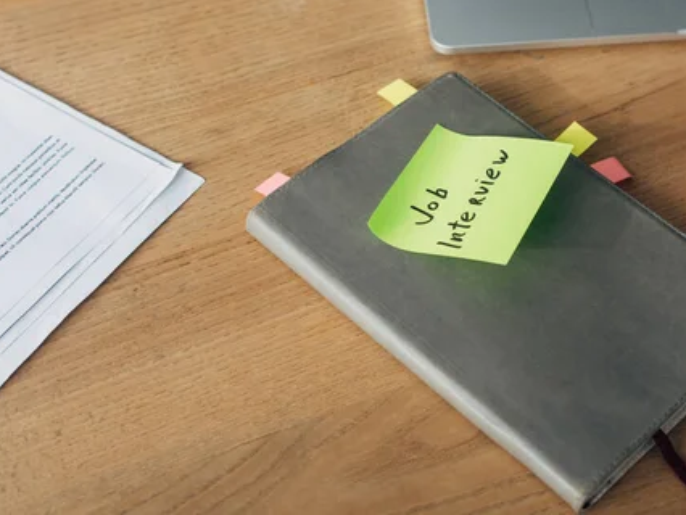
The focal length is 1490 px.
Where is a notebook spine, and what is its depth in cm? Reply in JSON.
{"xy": [404, 350], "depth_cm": 64.2}
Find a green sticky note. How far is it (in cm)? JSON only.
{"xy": [467, 195], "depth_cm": 68.0}
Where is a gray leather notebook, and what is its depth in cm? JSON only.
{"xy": [528, 316], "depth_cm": 64.6}
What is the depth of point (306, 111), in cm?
74.0
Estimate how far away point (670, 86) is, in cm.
75.8
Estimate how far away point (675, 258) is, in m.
0.67
